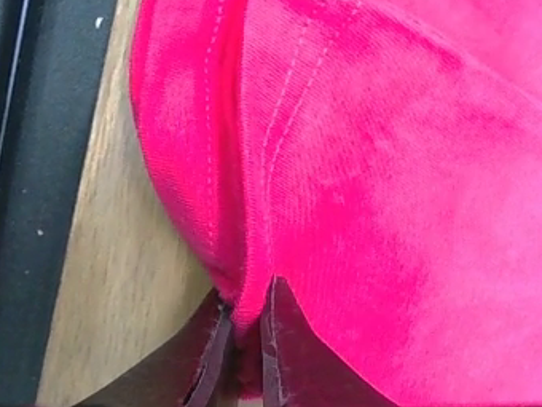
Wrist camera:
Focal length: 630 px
Along the viewing direction, how far away is the spot at pixel [394, 385], in centimetres? Number only.
=> 15.7
Find the depth of the spot at pixel [31, 122]. Answer in centimetres. Number only.
=> 14.2
Measure the straight-line distance from the spot at pixel [37, 273] to the spot at pixel [180, 98]. Answer in centimetres. Number only.
=> 5.5
distance camera the spot at pixel [180, 98]
Answer in centimetres. Number only.
=> 13.5
how far the spot at pixel [515, 395] from the spot at pixel [139, 254]
Answer in centimetres. Number only.
=> 10.4
Straight-line distance, the spot at pixel [31, 122] to the spot at pixel [107, 308], in centimetres? Number only.
=> 4.7
How far off is the spot at pixel [107, 308] from whoever took this picture, in centimetres? Number only.
=> 15.0
